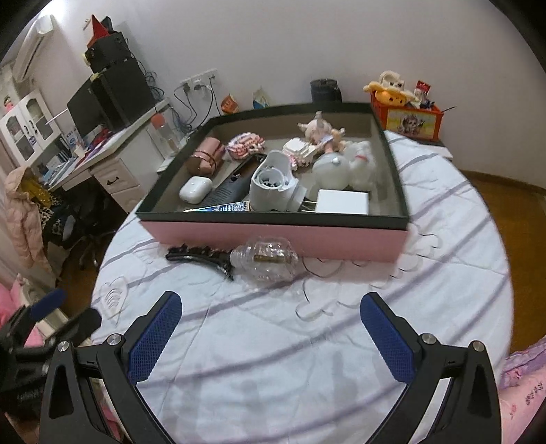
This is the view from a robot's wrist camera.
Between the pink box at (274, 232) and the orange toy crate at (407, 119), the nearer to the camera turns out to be the pink box.
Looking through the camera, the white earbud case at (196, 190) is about 270 mm away.
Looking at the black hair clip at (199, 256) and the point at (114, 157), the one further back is the point at (114, 157).
